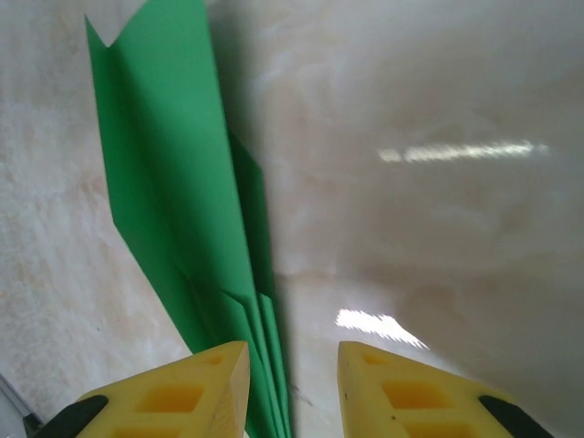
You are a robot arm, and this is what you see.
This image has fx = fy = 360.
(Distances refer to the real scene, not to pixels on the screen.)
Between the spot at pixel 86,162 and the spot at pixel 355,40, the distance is 18 centimeters.
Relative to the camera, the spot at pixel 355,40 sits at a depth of 9 centimeters.
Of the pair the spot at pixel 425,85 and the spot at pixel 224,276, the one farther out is the spot at pixel 224,276.
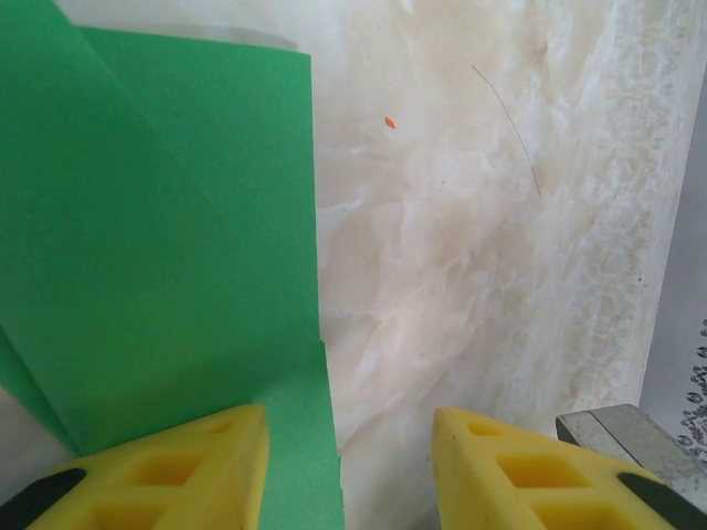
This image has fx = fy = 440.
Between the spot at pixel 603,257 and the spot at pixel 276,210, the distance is 26 centimeters.
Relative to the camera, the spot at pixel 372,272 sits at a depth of 12 centimeters.
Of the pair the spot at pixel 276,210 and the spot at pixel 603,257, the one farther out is the spot at pixel 603,257.
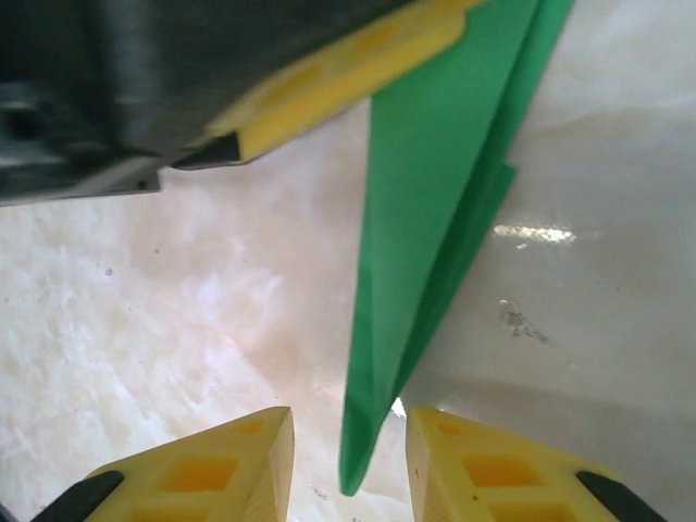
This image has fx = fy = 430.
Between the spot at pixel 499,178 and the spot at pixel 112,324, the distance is 18 centimeters.
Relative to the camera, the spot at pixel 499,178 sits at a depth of 10 centimeters.
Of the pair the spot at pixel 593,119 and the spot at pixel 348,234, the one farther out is the spot at pixel 348,234.
